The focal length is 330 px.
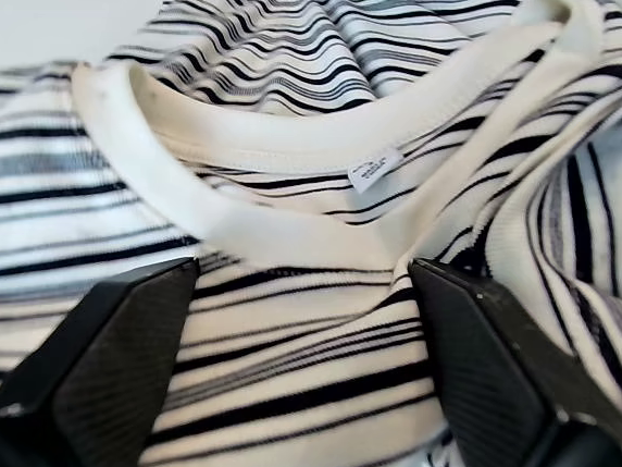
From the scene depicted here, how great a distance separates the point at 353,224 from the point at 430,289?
3.6cm

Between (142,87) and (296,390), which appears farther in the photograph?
(142,87)

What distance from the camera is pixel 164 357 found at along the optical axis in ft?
0.255

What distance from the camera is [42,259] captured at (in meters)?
0.093

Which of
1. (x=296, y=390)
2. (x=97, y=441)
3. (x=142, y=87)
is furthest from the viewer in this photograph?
(x=142, y=87)

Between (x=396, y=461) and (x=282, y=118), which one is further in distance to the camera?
(x=282, y=118)

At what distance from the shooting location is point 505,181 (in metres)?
0.092

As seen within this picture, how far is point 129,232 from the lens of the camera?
0.320ft

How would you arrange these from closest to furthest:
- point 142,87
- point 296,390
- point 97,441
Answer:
point 97,441 → point 296,390 → point 142,87

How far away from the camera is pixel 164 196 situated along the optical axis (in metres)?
0.099

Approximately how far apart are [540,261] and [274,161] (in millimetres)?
89

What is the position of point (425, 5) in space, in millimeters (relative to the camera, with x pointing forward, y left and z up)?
(192, -64, 126)

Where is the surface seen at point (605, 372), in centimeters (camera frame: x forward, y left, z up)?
(6.8, -6.3, -3.0)

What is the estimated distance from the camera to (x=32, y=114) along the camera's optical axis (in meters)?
0.108

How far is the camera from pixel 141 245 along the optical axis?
97 millimetres

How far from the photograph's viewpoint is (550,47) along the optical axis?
0.120 metres

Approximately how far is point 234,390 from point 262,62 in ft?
0.499

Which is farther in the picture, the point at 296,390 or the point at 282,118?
the point at 282,118

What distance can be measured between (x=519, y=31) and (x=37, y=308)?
7.16 inches

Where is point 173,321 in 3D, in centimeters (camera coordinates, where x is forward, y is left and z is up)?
(8.2, 3.5, -2.2)

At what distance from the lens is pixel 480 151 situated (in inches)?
3.99
